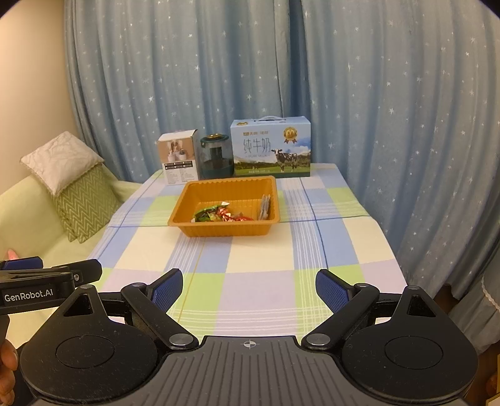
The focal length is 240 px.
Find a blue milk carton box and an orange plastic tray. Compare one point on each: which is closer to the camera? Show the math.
Blue milk carton box: at (268, 146), depth: about 78.4 cm
Orange plastic tray: at (243, 193), depth: about 71.0 cm
Compare the depths: 71.0 < 78.4
Closer to the camera: orange plastic tray
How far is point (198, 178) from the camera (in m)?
0.86
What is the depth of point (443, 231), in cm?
89.3
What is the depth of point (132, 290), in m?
0.08
